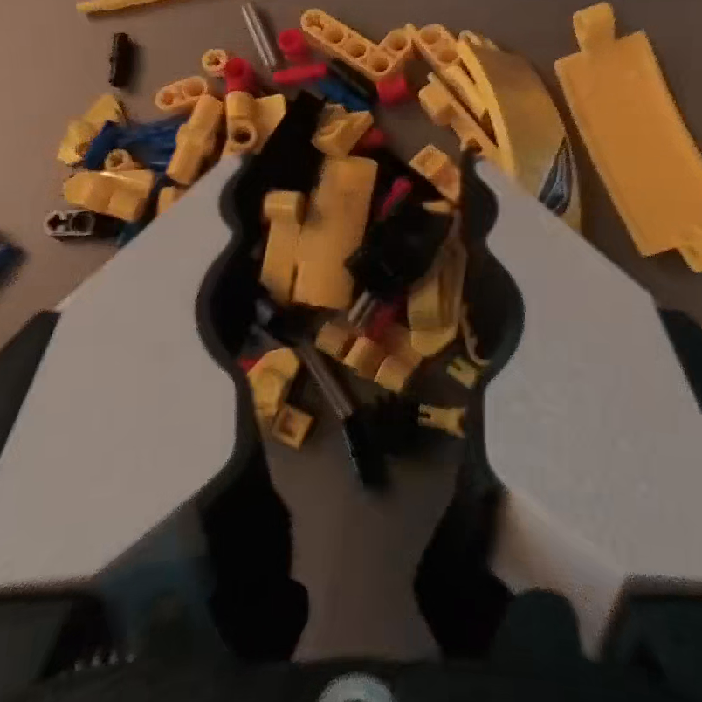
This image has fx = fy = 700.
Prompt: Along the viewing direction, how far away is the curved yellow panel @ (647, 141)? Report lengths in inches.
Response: Depth: 6.5 in.

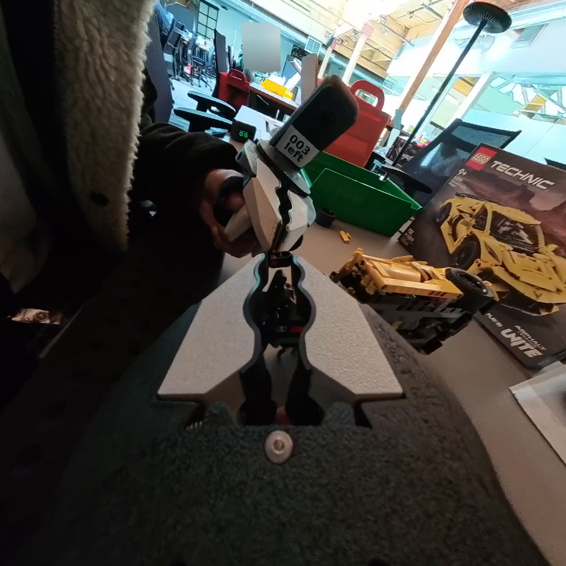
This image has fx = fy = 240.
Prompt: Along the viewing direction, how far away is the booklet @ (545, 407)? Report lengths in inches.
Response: Depth: 11.9 in.

